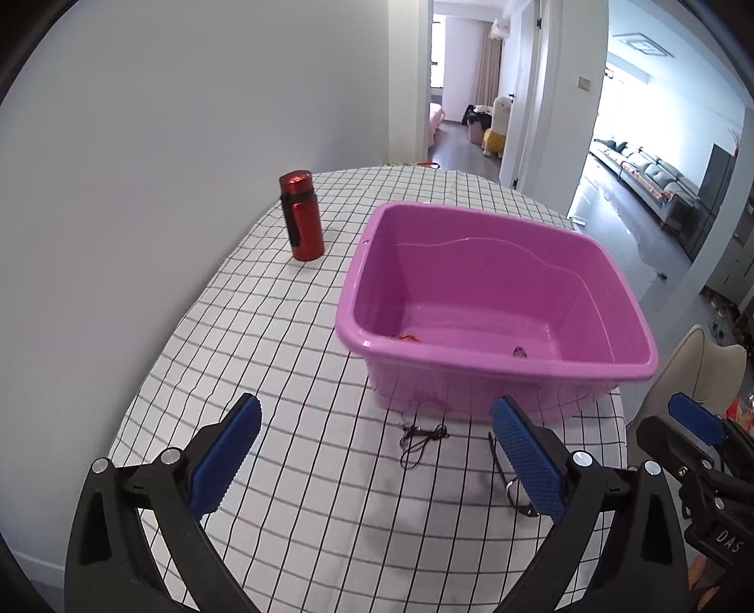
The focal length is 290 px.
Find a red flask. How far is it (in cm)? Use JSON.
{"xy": [302, 217], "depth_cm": 51.8}
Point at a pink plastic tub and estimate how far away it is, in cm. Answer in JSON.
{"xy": [495, 302], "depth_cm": 46.5}
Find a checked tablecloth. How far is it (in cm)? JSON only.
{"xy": [283, 358], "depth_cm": 43.6}
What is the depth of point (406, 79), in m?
1.47
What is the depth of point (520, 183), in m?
1.91
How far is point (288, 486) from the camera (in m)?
0.31
